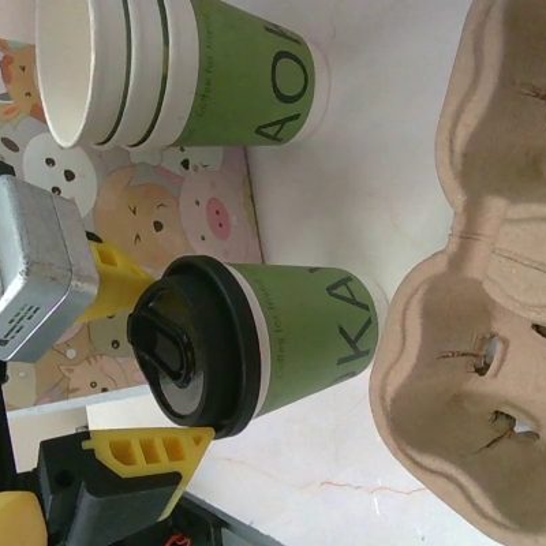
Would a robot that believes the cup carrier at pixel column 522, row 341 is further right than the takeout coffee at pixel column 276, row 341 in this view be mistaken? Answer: no
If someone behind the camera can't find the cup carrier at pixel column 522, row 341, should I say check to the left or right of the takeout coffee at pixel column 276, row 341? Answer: right
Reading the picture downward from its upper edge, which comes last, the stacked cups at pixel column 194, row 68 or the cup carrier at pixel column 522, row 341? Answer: the cup carrier
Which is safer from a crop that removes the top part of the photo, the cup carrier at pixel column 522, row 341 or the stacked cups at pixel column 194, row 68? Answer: the cup carrier
